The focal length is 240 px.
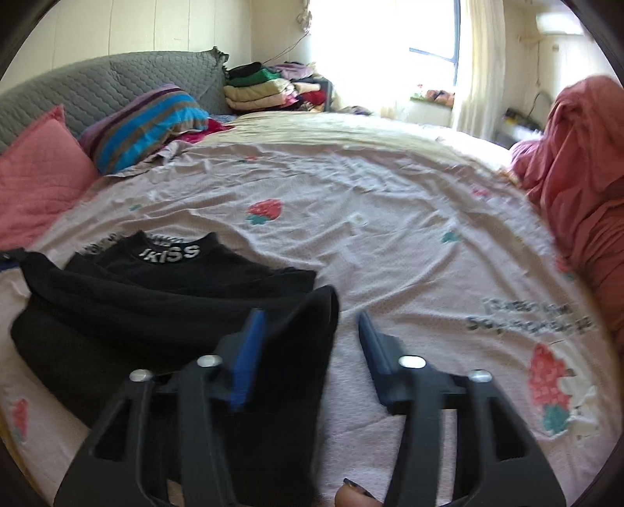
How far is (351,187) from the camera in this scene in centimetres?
43.5

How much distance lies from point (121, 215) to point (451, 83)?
3.32 meters

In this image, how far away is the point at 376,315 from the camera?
22.1 centimetres

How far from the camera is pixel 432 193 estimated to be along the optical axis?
42.8 centimetres

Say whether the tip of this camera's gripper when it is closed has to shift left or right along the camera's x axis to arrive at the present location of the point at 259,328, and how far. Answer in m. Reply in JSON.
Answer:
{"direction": "left", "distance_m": 0.024}

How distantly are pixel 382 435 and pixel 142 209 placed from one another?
19.80 inches

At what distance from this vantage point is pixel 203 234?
327 mm

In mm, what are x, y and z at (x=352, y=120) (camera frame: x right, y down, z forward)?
(244, -782, 1208)

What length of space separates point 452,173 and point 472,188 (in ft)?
0.23

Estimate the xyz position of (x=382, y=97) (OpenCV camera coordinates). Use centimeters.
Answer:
(80.5, -177.3, 216.1)

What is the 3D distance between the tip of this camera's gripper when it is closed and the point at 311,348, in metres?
0.04

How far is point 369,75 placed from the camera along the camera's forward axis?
2.05 metres

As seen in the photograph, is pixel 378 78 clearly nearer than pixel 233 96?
No

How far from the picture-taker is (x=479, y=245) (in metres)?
0.30

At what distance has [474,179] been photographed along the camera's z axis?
49.8 cm

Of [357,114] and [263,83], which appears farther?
[357,114]

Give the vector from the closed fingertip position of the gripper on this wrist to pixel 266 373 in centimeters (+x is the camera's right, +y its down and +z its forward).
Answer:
(-3.2, 4.5, 2.1)

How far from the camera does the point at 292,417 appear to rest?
0.451 feet

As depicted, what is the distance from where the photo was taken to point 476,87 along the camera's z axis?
1646mm

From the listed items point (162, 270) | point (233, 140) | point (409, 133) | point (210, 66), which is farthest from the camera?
point (210, 66)

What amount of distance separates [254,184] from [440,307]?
0.39 meters

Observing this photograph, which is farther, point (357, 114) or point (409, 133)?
point (357, 114)

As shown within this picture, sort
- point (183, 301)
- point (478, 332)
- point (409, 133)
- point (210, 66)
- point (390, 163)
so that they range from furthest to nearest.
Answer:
point (210, 66) → point (409, 133) → point (390, 163) → point (478, 332) → point (183, 301)

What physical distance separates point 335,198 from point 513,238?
0.33 m

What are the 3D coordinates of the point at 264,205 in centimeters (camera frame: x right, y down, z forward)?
(-7.7, -8.5, 39.0)

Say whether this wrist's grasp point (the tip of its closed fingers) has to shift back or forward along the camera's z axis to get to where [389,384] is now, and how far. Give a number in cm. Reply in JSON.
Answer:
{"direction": "back", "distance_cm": 6.3}

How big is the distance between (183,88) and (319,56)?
1.74 meters
